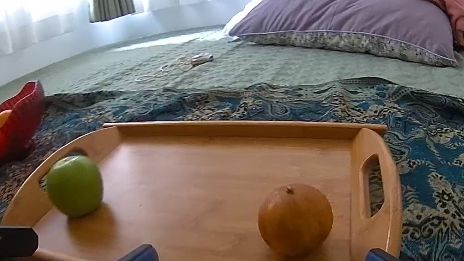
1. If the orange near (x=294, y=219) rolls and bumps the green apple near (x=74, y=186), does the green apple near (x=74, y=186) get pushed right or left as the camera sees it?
left
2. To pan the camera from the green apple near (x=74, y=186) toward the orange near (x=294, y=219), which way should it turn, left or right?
right
